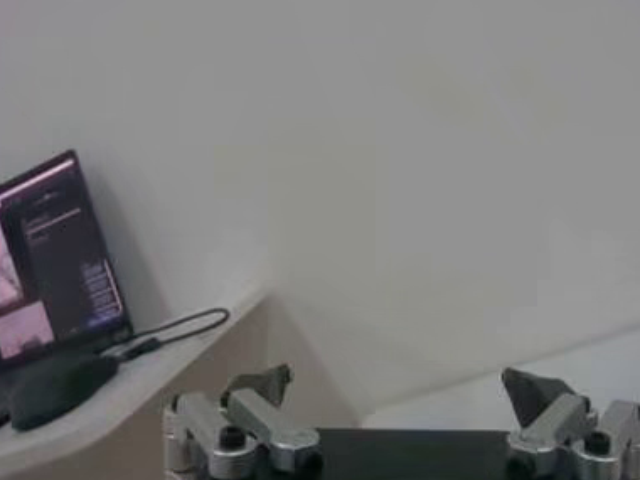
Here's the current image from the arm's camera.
How far are the laptop located at <7, 266> and the spot at <53, 300> from each other? In inches, please. A rough figure will do. 3 inches.
What's the z-distance of the laptop located at <7, 266> from the camera? In inches, please. A rough figure will do. 31 inches.
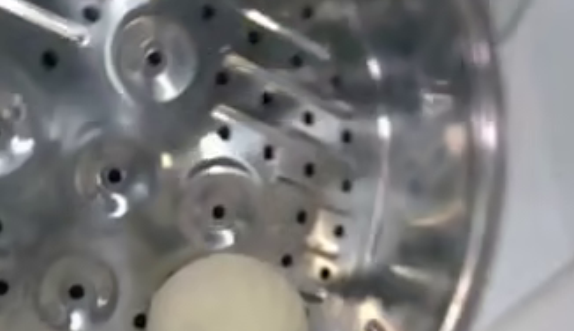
How far are the spot at <442, 205> and the spot at <206, 159> from each other? In inches, please. A rough figure will do. 4 inches.
What's the z-distance of the spot at <233, 231> from the camera? In inches, please. A rough figure will do. 11 inches.
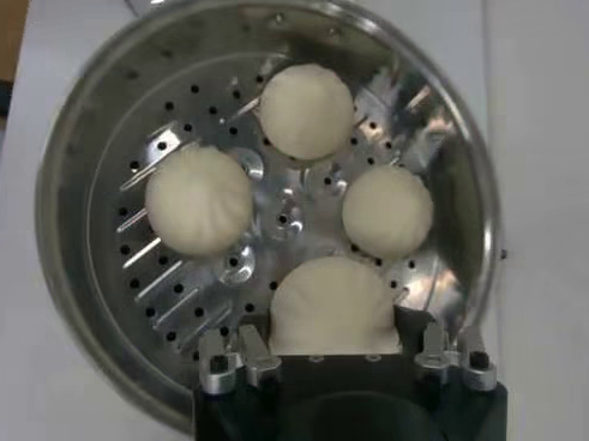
How far are the spot at <298, 201> and the spot at <463, 200> from each other? In inches, please. A rough figure will do. 5 inches.
What's the z-distance of the spot at <298, 201> from the camera? In inches, please. A rough figure will do. 13 inches.
